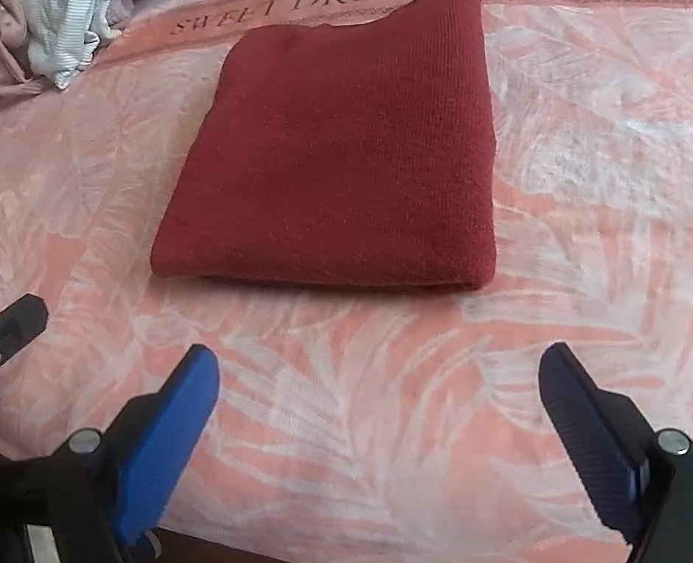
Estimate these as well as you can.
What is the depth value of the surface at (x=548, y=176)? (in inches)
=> ~12 in
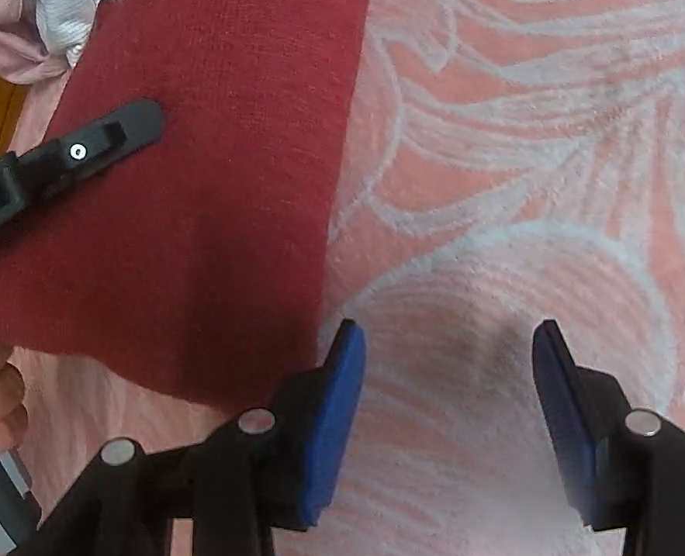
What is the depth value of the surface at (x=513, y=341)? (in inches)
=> ~5 in
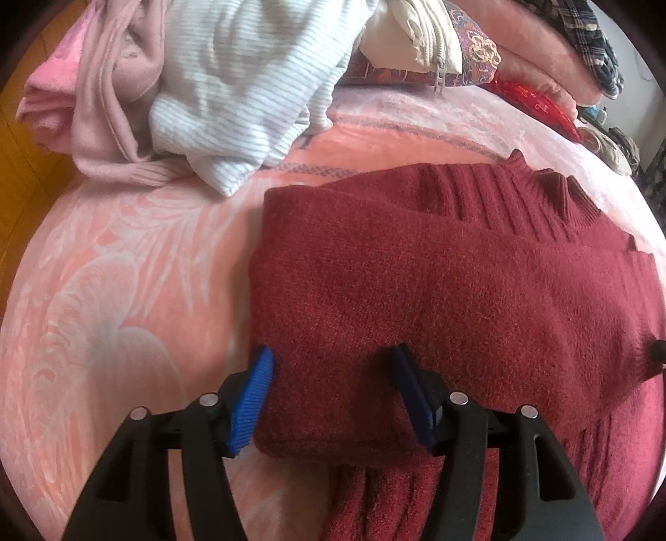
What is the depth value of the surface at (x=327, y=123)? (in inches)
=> ~9 in
